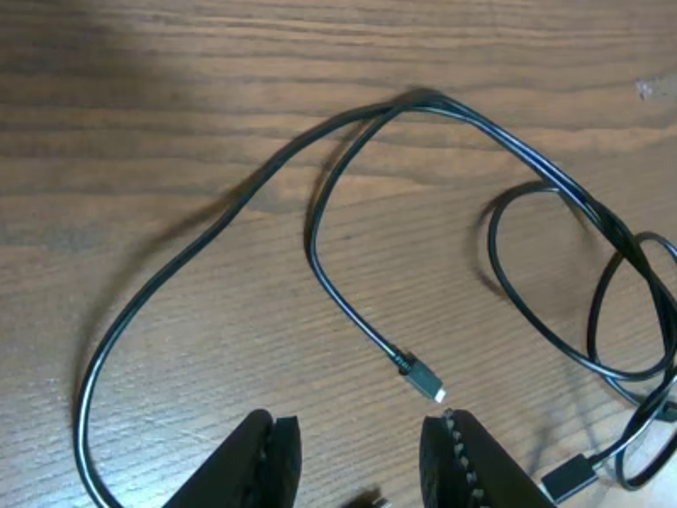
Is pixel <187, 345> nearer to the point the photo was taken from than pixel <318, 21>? Yep.
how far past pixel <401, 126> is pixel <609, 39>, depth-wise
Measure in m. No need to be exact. ~0.09 m.
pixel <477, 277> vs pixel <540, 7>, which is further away Pixel <540, 7>.
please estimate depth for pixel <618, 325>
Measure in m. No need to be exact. ~0.35 m.
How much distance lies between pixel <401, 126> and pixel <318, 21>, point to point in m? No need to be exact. ~0.07 m.
